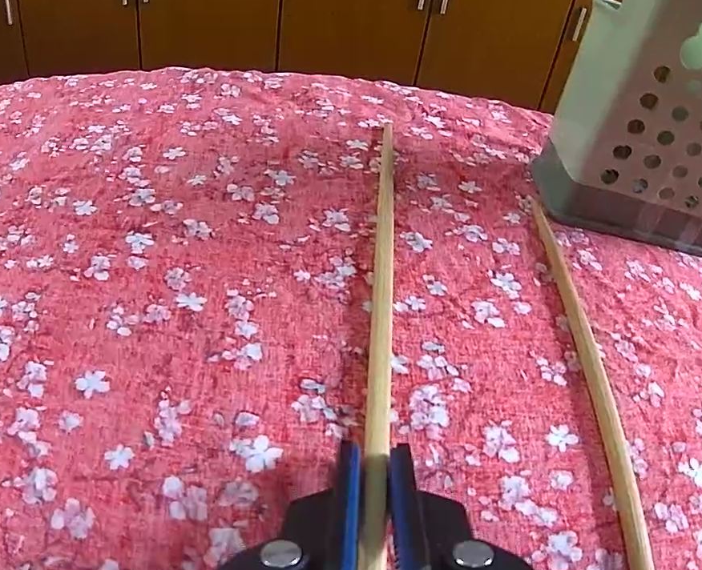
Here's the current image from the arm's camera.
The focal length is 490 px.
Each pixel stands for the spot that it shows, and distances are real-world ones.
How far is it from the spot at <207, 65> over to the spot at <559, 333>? 1293 millimetres
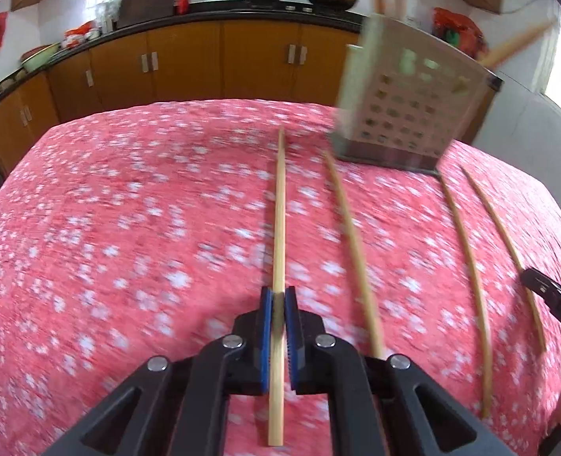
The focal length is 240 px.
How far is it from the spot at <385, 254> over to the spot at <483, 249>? 124 millimetres
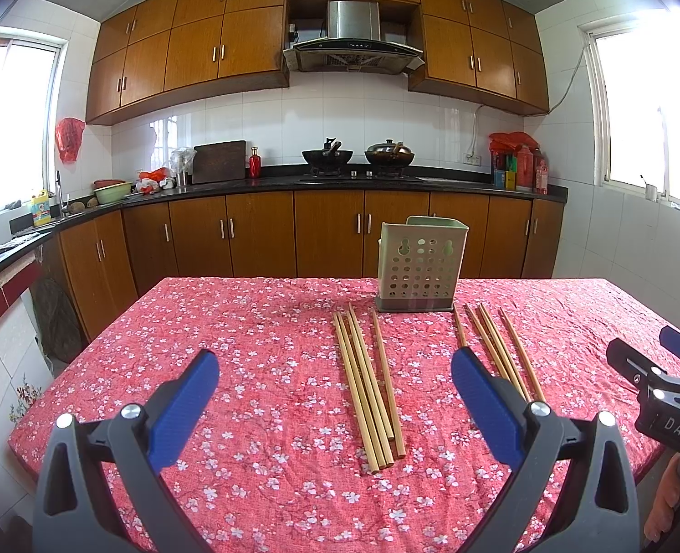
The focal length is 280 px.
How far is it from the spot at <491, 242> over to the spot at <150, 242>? 2160 millimetres
